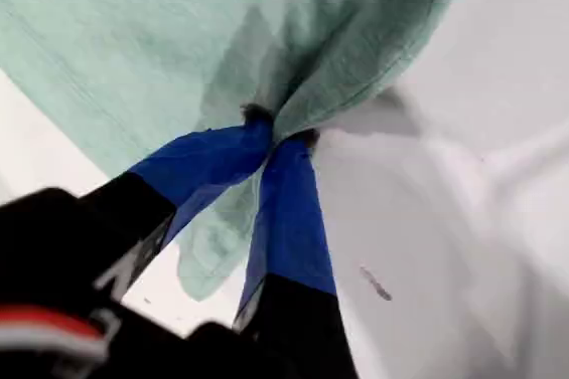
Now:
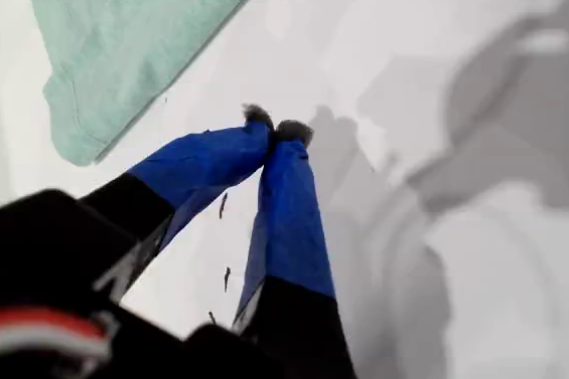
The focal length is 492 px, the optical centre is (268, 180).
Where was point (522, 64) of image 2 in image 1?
out of view
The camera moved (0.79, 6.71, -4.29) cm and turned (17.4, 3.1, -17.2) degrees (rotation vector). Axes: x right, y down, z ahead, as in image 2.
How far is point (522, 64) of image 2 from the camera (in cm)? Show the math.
In image 1: out of view, so can't triangulate
Depth: about 13.7 cm
